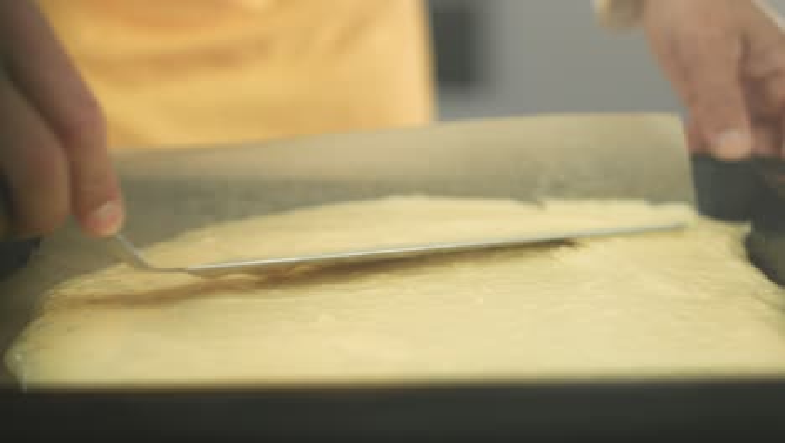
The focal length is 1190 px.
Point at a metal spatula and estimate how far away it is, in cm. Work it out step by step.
Position in the image: (369, 257)
Endpoints: (118, 257), (681, 227)
Apparent span = sqrt((681 - 118)^2 + (257 - 227)^2) = 564 px
Physical span ≈ 26.0 cm
Distance from the camera = focal length * physical span / apparent span = 1190 * 26.0 / 564 = 54.9 cm
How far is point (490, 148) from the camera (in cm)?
63.9
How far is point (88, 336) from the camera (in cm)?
50.3
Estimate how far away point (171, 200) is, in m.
0.63
